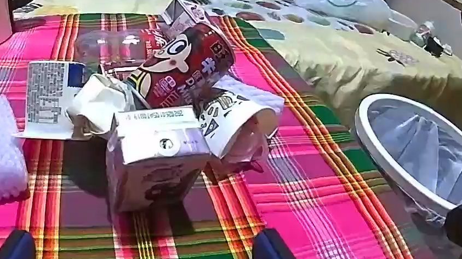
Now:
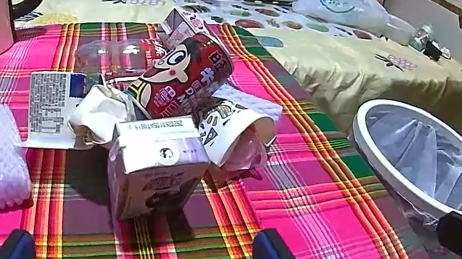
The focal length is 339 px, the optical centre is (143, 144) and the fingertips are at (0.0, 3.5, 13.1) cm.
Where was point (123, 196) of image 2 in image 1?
[121, 188]
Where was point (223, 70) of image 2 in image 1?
[225, 61]
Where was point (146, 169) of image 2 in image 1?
[145, 160]
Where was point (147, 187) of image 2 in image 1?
[146, 179]
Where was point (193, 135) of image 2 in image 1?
[194, 125]
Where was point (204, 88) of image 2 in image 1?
[205, 78]
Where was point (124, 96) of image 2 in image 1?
[123, 86]
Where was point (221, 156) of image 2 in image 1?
[222, 147]
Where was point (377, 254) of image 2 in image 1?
[380, 250]
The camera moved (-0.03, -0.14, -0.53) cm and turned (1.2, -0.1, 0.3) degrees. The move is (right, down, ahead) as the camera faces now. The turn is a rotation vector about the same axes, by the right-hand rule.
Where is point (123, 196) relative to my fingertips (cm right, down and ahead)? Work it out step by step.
In image 1: (121, 188)
Lens distortion: small
Corrected for the turn = (121, 188) rotated by (-1.2, 0.1, -0.3) degrees = (122, 195)
Shift in x = 122 − 123 = -1 px, too small to triangulate
Depth ≈ 20.5 cm
Right of the camera = (x − centre x) × depth ÷ focal length = (123 − 143) × 20.5 ÷ 339 = -1.2 cm
Down from the camera = (y − centre y) × depth ÷ focal length = (196 − 144) × 20.5 ÷ 339 = 3.1 cm
Offset = (right, down, depth) − fingertips = (-1.2, 3.1, 20.5) − (0.0, 3.5, 13.1) = (-1.2, -0.4, 7.4) cm
Between the fingers? no
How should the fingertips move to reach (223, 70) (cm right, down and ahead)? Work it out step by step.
In image 1: (225, 61)
Lens distortion: small
Corrected for the turn = (225, 61) rotated by (-1.2, 0.1, -0.3) degrees = (225, 68)
Shift in x = 225 − 223 = 2 px, too small to triangulate
Depth ≈ 26.3 cm
Right of the camera ≈ 6.5 cm
Down from the camera ≈ -5.9 cm
Offset = (right, down, depth) − fingertips = (6.5, -5.9, 26.3) − (0.0, 3.5, 13.1) = (6.5, -9.4, 13.2) cm
Between the fingers? no
